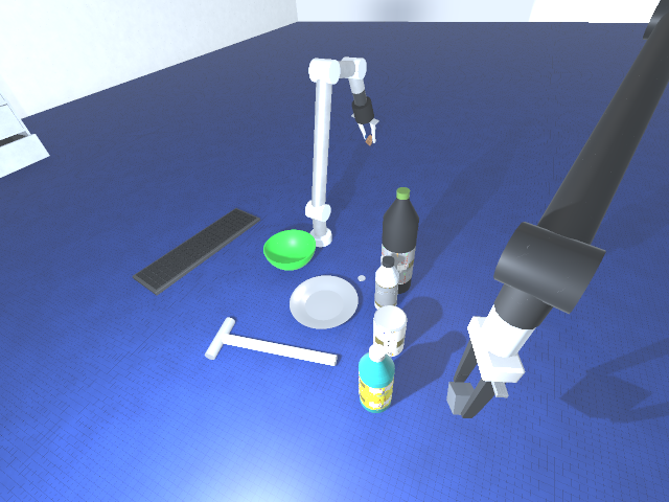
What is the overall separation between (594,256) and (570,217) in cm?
5.5

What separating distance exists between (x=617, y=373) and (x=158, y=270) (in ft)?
4.058

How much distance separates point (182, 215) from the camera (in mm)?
1312

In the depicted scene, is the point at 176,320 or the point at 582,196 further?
the point at 176,320

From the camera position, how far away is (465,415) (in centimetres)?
49.1

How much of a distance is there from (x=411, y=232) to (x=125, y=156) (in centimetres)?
164.0

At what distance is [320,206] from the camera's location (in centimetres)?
103.7

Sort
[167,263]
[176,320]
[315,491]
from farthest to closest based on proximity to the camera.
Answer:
1. [167,263]
2. [176,320]
3. [315,491]

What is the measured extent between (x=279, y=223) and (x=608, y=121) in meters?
0.988

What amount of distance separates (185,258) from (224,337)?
1.237 feet

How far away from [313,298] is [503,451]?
0.551 m

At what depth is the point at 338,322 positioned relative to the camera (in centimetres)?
87.1

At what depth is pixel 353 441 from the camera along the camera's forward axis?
67.5cm

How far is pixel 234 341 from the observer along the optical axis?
2.761 feet

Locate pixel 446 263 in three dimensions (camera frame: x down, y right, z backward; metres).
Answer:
(0.037, 0.344, -1.034)

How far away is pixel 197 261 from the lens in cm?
108.5

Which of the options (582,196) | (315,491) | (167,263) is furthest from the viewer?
(167,263)

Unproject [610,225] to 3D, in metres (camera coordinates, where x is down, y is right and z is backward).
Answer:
(-0.085, 0.915, -1.119)

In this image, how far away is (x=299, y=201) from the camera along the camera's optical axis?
4.395ft

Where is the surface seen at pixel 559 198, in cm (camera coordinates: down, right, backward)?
(-5.5, 23.5, -35.2)

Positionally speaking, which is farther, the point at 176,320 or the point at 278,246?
the point at 278,246

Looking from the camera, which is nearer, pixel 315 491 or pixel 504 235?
pixel 315 491

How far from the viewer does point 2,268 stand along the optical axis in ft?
3.746
